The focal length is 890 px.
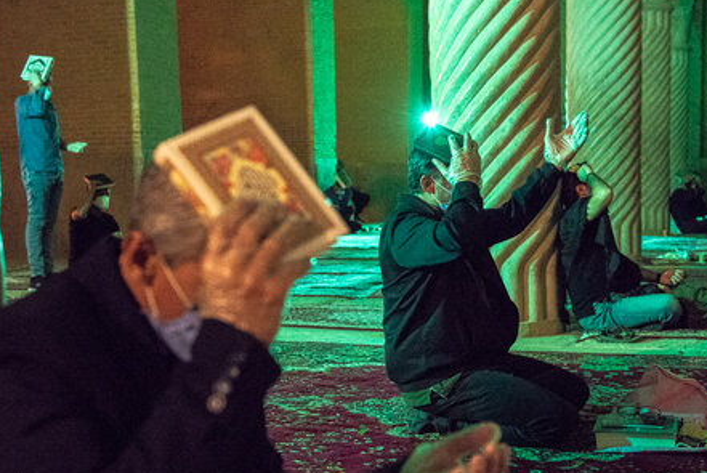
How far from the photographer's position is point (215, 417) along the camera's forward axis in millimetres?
1014

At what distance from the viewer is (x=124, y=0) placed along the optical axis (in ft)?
32.2

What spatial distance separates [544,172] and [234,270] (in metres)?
2.83

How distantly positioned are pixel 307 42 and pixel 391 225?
35.2ft

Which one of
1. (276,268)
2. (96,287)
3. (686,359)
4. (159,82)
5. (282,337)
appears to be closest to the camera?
(276,268)

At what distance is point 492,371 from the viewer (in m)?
3.18

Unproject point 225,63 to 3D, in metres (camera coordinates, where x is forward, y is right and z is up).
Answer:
(14.24, -2.00, 2.71)

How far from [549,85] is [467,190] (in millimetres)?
2333

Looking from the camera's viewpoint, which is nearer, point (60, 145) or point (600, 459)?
point (600, 459)

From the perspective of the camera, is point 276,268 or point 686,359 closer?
point 276,268

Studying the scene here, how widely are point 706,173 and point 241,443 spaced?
19.3 metres

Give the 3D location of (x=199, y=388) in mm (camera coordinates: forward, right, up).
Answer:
(1014, -174, -173)

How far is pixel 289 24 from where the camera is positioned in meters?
13.6

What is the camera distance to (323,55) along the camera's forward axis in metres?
14.0

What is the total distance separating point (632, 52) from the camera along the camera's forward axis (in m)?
8.11

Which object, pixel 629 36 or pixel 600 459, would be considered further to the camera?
pixel 629 36

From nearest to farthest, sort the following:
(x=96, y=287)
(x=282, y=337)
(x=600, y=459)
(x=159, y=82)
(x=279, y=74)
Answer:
(x=96, y=287) < (x=600, y=459) < (x=282, y=337) < (x=159, y=82) < (x=279, y=74)

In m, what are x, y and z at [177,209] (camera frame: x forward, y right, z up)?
(1.09, -0.21, 0.03)

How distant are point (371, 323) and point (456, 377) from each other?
2.71m

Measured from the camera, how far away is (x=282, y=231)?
0.98 meters

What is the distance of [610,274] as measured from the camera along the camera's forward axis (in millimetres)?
5340

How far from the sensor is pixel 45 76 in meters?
6.93

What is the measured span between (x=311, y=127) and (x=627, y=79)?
6363 mm
